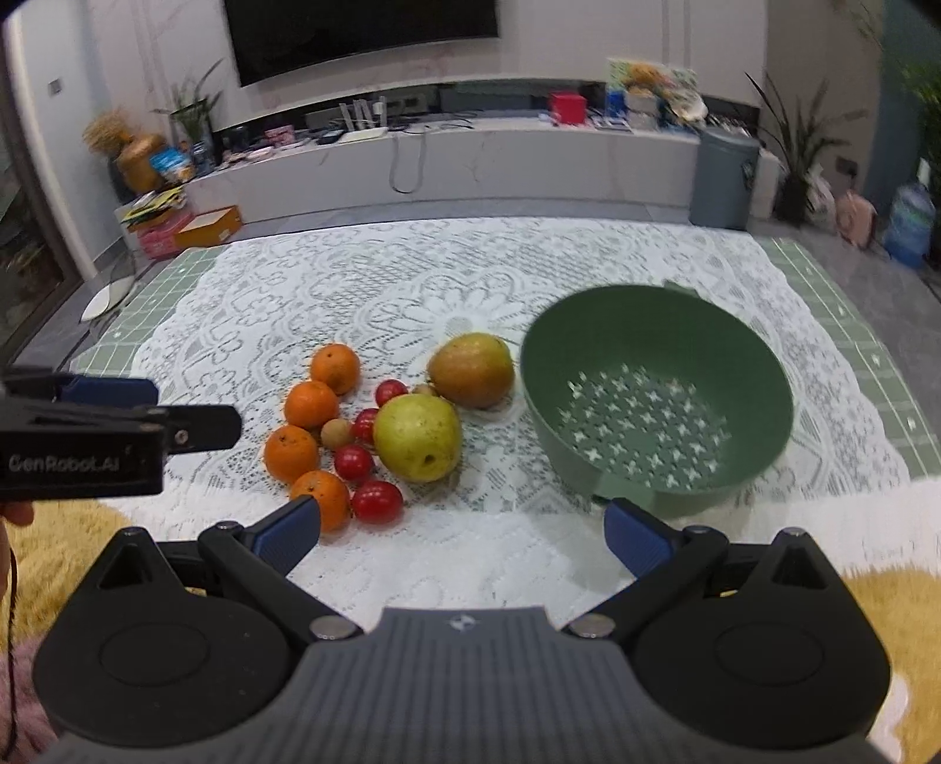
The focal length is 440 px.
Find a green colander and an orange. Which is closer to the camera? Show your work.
Green colander: at (658, 401), depth ≈ 35.5 cm
Orange: at (318, 483), depth ≈ 28.7 cm
Comparison: 28.7 < 35.5
Closer to the camera: orange
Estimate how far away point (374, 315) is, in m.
0.479
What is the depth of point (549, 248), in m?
0.552
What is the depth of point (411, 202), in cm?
175.3
